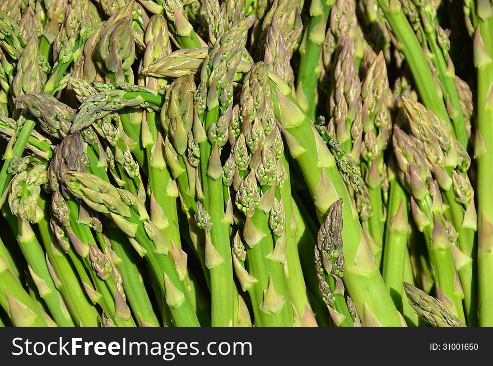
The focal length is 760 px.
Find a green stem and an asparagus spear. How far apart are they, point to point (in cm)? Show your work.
Green stem: pixel (324, 198), depth ≈ 39.7 cm
Asparagus spear: pixel (211, 163), depth ≈ 37.9 cm
Gap in the image plane ≈ 6.0 cm
Depth gap = 39.7 − 37.9 = 1.8 cm
Distance = √(gap in the image plane² + depth gap²) = √(6.0² + 1.8²) = 6.3 cm
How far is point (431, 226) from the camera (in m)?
0.428
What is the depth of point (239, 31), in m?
0.371
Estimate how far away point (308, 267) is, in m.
0.428
